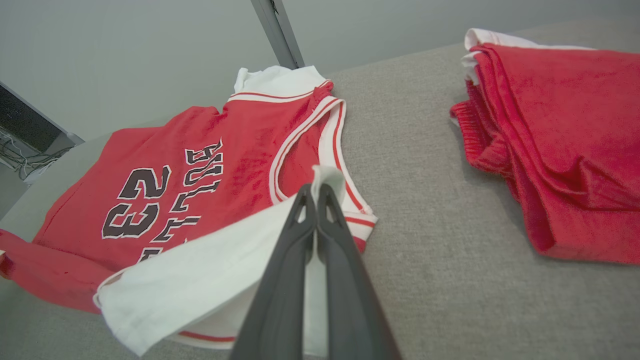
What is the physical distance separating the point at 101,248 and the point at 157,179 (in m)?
0.09

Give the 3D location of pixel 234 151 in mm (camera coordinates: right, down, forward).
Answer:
(-86, -27, 252)

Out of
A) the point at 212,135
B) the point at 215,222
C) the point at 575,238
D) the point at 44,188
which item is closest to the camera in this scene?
the point at 575,238

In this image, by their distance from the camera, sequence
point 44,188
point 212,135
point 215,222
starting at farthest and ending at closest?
point 44,188, point 212,135, point 215,222

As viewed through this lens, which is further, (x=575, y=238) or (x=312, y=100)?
(x=312, y=100)

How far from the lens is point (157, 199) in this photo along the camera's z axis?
10.22 inches

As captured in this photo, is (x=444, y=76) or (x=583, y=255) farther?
(x=444, y=76)

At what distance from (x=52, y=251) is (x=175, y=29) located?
569 mm

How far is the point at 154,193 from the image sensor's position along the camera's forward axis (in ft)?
0.88

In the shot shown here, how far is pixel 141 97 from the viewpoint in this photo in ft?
2.59

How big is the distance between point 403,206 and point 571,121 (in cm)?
10.8

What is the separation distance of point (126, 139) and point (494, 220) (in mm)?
462

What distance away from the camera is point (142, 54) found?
66.3cm

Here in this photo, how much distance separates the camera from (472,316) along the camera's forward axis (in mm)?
129

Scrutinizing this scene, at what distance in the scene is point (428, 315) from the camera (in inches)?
5.32

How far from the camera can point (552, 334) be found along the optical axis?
0.379 feet

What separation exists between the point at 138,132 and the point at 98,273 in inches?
8.85

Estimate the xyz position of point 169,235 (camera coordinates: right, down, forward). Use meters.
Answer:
(-0.136, 0.053, 0.222)

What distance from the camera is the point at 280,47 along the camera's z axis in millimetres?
612

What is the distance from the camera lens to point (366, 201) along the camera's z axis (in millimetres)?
187

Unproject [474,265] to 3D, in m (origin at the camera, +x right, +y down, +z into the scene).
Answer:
(0.091, 0.051, 0.142)

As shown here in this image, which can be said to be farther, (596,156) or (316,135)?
(316,135)

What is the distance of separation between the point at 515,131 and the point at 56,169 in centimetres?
69.4
